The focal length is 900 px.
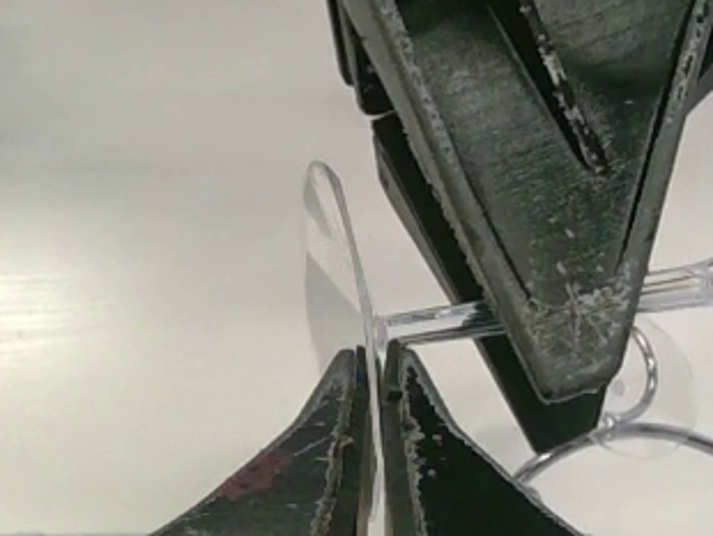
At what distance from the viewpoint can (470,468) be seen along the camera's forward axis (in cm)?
9.5

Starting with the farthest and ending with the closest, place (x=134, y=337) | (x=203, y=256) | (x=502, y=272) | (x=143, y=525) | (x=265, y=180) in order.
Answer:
(x=265, y=180) → (x=203, y=256) → (x=134, y=337) → (x=143, y=525) → (x=502, y=272)

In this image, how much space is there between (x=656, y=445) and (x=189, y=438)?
0.31 meters

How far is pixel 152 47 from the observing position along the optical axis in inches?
24.96

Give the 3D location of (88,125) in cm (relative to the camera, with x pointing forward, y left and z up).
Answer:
(59.0, 17.3, 9.3)

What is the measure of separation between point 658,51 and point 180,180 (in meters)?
0.48

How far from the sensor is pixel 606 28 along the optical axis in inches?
5.78

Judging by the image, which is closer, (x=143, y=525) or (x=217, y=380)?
(x=143, y=525)

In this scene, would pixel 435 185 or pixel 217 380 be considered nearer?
pixel 435 185

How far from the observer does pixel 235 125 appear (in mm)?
624

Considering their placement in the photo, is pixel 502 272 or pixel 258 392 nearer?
pixel 502 272

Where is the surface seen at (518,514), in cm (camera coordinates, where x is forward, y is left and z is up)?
(8.3, -1.5, -2.3)

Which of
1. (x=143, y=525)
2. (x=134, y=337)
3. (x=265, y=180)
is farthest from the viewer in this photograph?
(x=265, y=180)

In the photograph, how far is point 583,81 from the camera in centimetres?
14.4

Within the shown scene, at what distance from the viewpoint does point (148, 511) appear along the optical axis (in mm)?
496

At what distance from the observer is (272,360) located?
0.56 m

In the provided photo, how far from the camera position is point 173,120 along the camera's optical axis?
24.06 inches

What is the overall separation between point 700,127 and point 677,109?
68.1cm

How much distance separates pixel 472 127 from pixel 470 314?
1.80 inches

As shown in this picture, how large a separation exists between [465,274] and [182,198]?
0.43m

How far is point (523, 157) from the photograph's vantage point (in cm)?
13.9

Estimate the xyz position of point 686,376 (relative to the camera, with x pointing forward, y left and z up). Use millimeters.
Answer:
(642, -239, -78)
